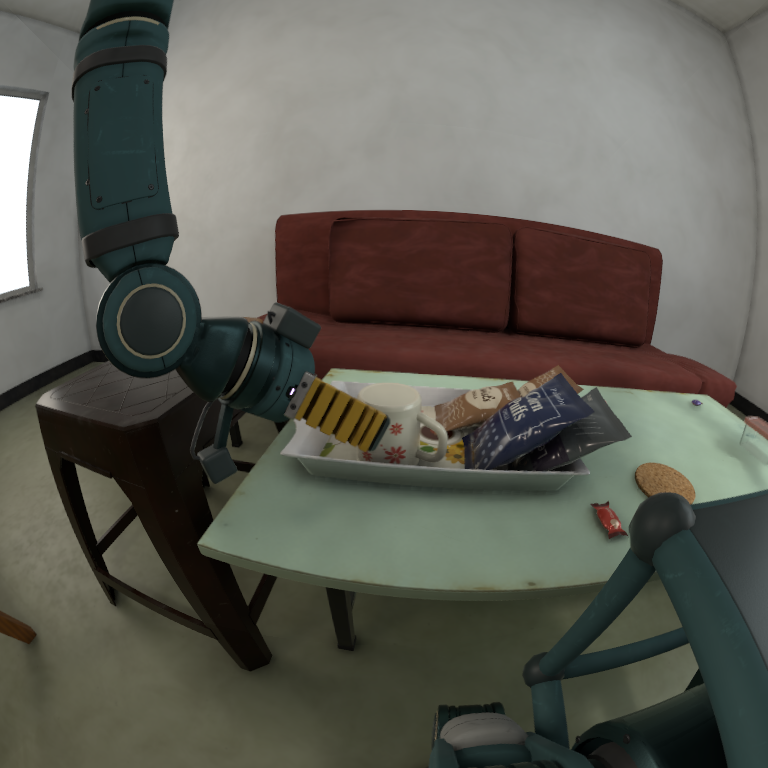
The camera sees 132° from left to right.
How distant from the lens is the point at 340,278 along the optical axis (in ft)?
3.995

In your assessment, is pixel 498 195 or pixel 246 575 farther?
pixel 498 195

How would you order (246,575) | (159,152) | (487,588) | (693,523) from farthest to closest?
(246,575), (487,588), (159,152), (693,523)

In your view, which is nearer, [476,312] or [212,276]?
[476,312]

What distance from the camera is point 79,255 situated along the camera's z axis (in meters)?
1.567

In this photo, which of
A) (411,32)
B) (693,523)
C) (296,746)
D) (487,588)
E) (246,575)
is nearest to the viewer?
(693,523)

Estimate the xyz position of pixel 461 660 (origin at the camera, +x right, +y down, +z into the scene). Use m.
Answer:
(0.131, 0.466, 0.414)

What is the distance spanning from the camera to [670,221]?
1.095 meters

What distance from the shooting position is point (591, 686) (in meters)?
0.313

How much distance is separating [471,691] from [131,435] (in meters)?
0.596

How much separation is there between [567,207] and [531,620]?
5.043 feet

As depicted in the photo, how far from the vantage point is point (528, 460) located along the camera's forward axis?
35.2 cm

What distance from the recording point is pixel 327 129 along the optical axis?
1.197m

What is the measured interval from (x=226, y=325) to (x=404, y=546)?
0.235 metres

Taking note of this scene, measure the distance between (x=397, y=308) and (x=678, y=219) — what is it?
1575mm

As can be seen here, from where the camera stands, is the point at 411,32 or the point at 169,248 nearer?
the point at 169,248

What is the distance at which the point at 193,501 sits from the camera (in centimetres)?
32.2

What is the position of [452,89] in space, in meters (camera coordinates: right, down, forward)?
(0.307, -1.319, 1.055)

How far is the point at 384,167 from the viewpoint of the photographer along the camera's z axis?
124.8cm

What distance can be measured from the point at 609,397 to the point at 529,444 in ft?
1.365

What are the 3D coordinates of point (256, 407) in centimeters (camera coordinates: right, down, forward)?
(-9.6, 1.8, 23.7)

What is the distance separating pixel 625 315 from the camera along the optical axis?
104.3 cm

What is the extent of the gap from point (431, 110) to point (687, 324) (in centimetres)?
171.0
